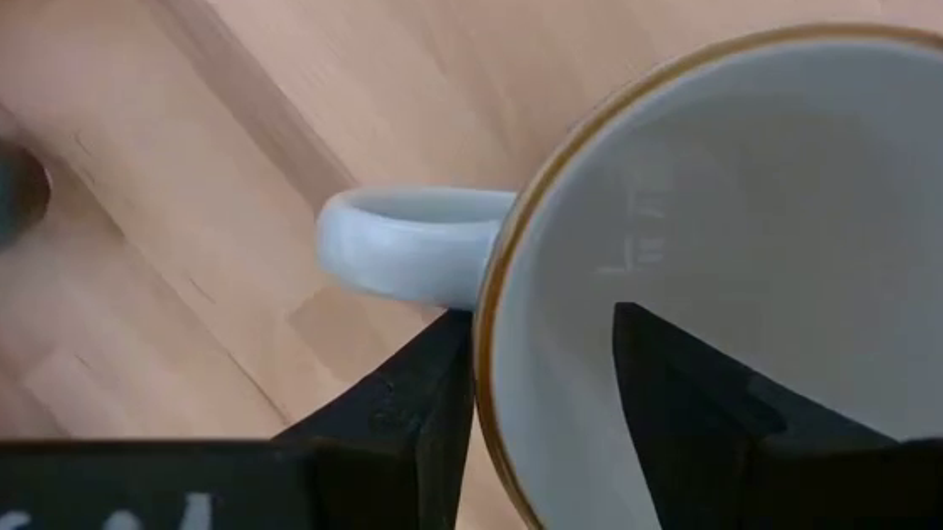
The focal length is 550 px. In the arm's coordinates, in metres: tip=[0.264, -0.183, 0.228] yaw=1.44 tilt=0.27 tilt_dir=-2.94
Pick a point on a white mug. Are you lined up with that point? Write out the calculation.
White mug: pixel (773, 279)
Where the gripper would land: (549, 219)
Offset right in the picture ≈ 0.050 m
Offset up in the picture ≈ 0.006 m (as if seen from straight overhead; perspective puts the point's pixel below the landing spot)
Picture right, in the arm's axes = (cos(yaw), sin(yaw)) = (cos(1.44), sin(1.44)) = (0.130, 0.991)
Picture up, in the arm's axes = (-sin(yaw), cos(yaw)) = (-0.991, 0.130)
Move = offset right * picture right + offset up * picture up = 0.050 * (0.130, 0.991) + 0.006 * (-0.991, 0.130) = (0.001, 0.050) m
New position = tip + move = (0.264, -0.183) + (0.001, 0.050) = (0.265, -0.133) m
Distance to move = sqrt(0.001^2 + 0.050^2) = 0.050 m
Lined up (within 0.02 m)? 0.050 >= 0.02, so no
